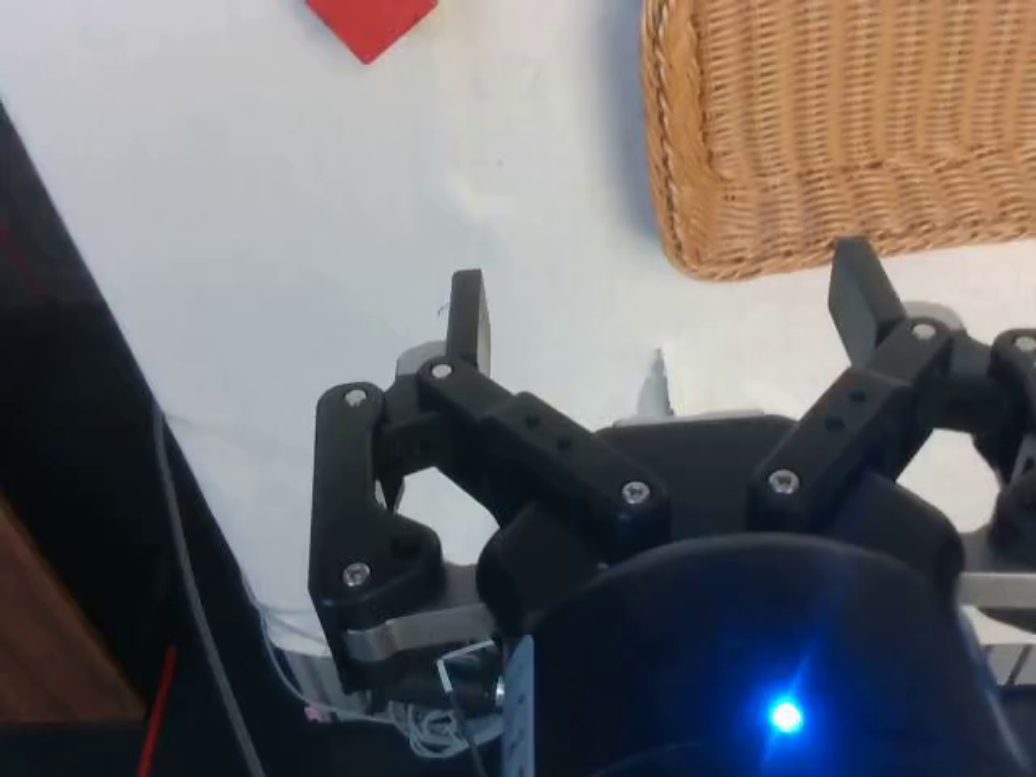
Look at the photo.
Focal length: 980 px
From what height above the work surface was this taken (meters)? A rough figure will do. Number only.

0.52

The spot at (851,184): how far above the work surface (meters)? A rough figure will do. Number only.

0.02

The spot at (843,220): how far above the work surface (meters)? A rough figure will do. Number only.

0.04

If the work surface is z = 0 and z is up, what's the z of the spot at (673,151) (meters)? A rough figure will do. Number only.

0.06

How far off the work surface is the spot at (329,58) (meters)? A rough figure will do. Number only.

0.00

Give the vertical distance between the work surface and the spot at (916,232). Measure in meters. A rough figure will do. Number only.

0.05

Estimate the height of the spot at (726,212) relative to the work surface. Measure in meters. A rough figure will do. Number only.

0.02

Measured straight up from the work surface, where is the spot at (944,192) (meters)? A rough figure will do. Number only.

0.03

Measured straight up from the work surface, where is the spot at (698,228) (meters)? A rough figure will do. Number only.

0.04

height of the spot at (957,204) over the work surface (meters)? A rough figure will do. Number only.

0.04

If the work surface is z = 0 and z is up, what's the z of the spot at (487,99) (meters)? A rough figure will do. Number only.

0.00

